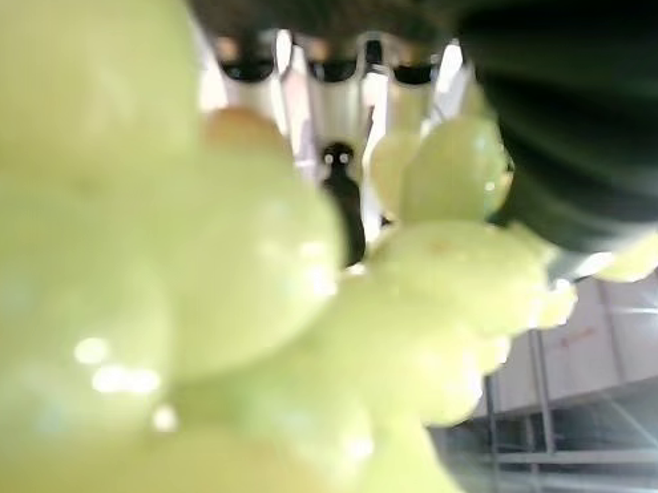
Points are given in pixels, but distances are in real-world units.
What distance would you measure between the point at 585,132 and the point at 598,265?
3.8 cm

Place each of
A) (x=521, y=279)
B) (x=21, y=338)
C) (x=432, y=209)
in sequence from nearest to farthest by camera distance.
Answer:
(x=21, y=338)
(x=521, y=279)
(x=432, y=209)

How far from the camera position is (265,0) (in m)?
0.07

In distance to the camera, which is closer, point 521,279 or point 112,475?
point 112,475

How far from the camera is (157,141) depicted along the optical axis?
0.06 m

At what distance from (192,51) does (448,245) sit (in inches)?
2.03

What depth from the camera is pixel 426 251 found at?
0.08 metres

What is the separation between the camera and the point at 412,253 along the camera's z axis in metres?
0.08

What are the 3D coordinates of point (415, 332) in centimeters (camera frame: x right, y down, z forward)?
(2.0, 2.0, 9.3)

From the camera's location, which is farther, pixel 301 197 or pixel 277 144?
pixel 277 144

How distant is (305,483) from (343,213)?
6.7 centimetres

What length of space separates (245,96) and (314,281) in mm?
64

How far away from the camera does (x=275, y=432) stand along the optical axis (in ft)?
0.22

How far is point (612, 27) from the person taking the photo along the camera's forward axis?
41 mm

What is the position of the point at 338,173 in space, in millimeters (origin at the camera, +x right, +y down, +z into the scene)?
(3, -21, 121)

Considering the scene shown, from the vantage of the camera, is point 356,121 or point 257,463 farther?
point 356,121

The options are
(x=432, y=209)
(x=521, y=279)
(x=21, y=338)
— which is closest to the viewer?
(x=21, y=338)

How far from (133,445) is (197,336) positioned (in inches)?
0.60

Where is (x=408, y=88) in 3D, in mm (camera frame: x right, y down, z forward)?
(22, -44, 117)

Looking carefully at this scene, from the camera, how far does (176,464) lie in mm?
57

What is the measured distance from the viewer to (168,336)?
0.190 feet

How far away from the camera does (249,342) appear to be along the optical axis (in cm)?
6.7
